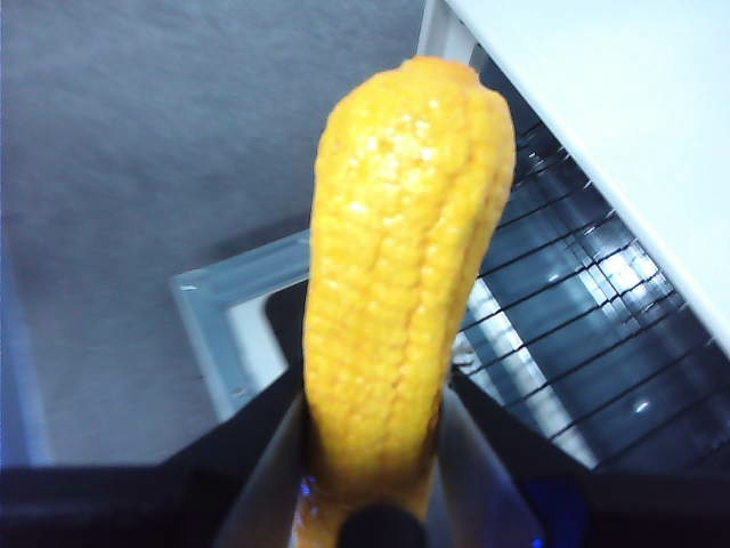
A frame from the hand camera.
Can you tell if the corn near <399, 263> is more than 70 millimetres away from the camera?
(1) No
(2) Yes
Answer:
(2) Yes
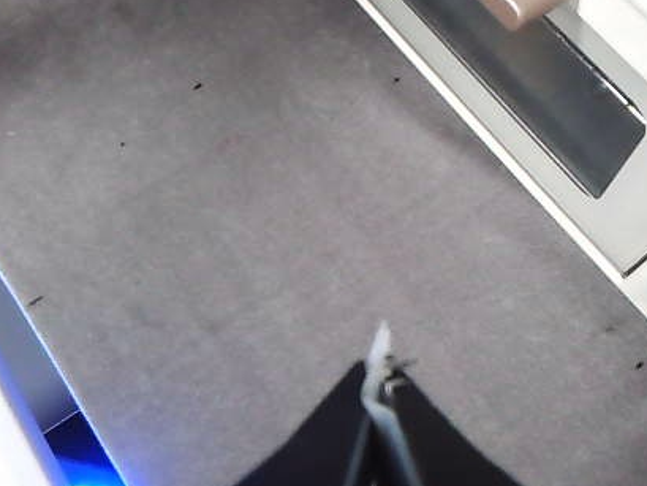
Can you tell if the oven near <601, 53> is more than 600 millimetres away from the camera?
(1) No
(2) Yes
Answer:
(1) No
